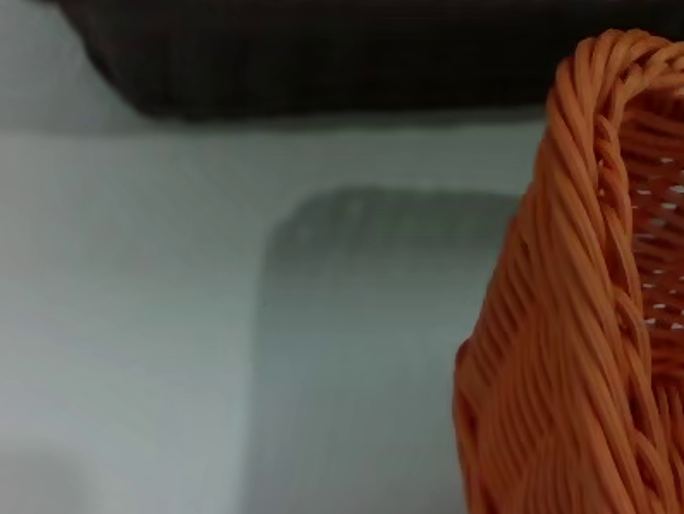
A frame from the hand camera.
- Could you estimate how far the point at (45, 83) is from the camera?
- approx. 55.7 cm
- How far is the point at (196, 253) from where the picture was taken?
- approx. 53.4 cm
- Has the point at (509, 126) got more than 100 cm of space between it and the camera?
- no
- Can you measure the point at (387, 239) to the point at (313, 354)?
- approx. 7.5 cm
- What is the distance between the camera and the point at (387, 239)?
- approx. 55.1 cm
- Less than 99 cm from the camera: is that where the point at (52, 325) is?
- yes
- Tell me the distance from the viewpoint to the point at (313, 354).
- approx. 52.3 cm
